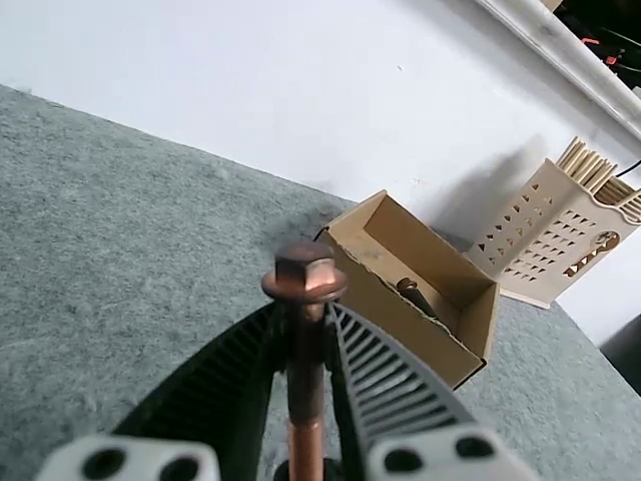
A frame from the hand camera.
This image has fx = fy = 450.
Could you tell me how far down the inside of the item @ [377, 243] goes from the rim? 46 mm.
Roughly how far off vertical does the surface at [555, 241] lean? 2°.
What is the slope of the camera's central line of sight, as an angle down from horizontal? 28°.
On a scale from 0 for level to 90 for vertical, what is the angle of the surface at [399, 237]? 88°.
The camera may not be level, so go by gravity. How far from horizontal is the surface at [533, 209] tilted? 87°.
